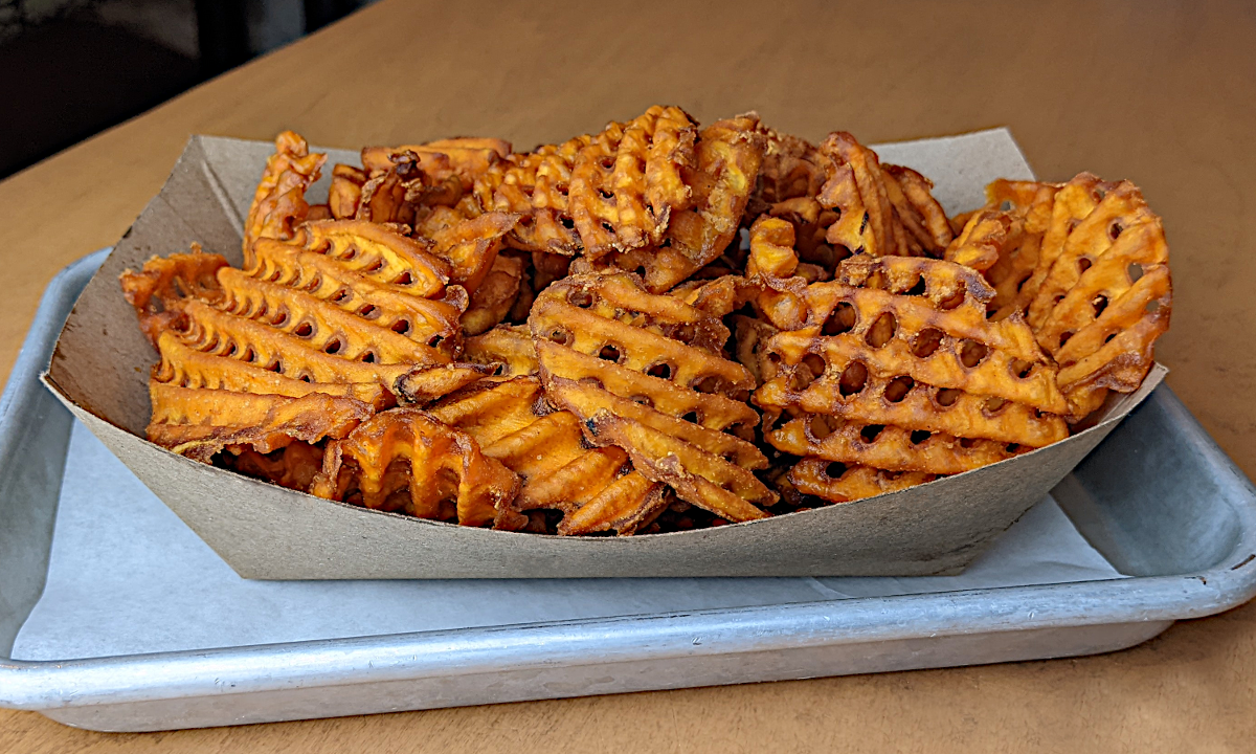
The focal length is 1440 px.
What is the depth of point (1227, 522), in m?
0.237
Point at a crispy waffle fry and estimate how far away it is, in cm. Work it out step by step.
Pixel: (310, 319)
Opposite edges: (139, 314), (456, 322)
Apparent size = sqrt((456 - 139)^2 + (322 - 314)^2) = 317 px
Real size ≈ 5.2 cm
Distance from the camera = focal length * real size / apparent size = 1440 * 5.2 / 317 = 23.6 cm
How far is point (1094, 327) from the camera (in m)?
0.234
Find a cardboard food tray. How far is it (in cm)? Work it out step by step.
Pixel: (466, 552)
Opposite edges: (44, 378), (1054, 484)
Apparent size = sqrt((1054 - 44)^2 + (484 - 378)^2) = 1016 px
Real size ≈ 16.5 cm
Distance from the camera = focal length * real size / apparent size = 1440 * 16.5 / 1016 = 23.4 cm
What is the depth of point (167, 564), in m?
0.262
